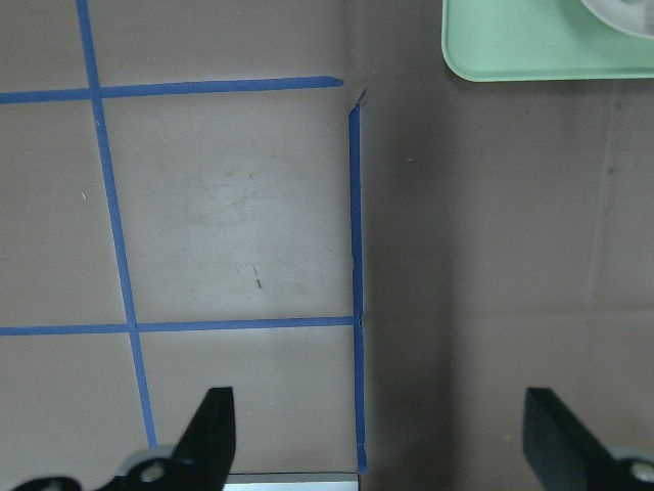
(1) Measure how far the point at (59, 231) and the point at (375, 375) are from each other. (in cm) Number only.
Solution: 36
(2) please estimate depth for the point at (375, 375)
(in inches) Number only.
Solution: 21
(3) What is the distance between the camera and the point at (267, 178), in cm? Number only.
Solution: 46
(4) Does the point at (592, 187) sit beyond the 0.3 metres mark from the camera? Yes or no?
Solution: yes
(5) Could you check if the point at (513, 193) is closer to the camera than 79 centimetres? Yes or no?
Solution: yes
